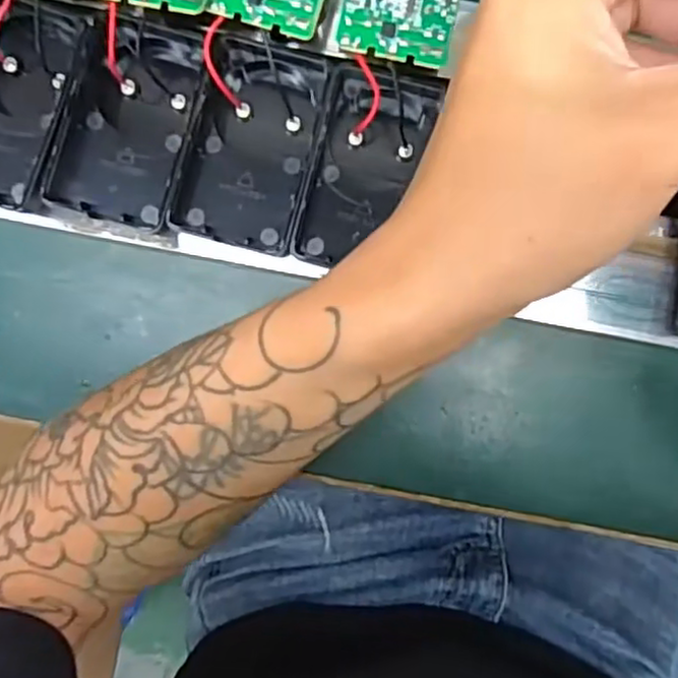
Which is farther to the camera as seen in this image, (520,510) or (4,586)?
(520,510)

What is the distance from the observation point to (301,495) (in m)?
0.48

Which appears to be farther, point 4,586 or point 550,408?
point 550,408

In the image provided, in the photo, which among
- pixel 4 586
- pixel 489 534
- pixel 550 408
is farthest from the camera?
pixel 489 534

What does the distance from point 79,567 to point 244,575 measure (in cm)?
23.6

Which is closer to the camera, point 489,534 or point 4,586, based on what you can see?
point 4,586

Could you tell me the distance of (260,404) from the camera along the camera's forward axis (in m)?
0.21

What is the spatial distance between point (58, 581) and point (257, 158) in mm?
168

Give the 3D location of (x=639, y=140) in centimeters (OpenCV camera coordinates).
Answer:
(6.9, -4.6, 15.1)

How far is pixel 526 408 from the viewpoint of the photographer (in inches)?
12.55

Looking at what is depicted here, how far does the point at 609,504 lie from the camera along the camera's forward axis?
12.62 inches

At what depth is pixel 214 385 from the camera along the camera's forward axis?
0.698 ft

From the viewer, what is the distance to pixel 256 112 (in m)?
0.25

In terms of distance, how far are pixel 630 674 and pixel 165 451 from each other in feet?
1.28

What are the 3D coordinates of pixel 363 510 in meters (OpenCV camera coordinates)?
(0.018, 0.114, 0.477)

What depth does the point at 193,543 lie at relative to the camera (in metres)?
0.26

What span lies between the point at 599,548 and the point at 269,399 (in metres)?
0.39

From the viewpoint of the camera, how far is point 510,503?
320mm

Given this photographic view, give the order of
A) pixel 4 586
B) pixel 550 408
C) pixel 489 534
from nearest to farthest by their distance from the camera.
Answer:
1. pixel 4 586
2. pixel 550 408
3. pixel 489 534

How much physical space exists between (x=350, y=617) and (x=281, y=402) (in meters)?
0.28

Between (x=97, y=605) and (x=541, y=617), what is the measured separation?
294 millimetres

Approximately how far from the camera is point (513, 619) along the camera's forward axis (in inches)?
17.79

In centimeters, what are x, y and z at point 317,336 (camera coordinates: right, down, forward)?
(-0.5, -0.1, 18.7)
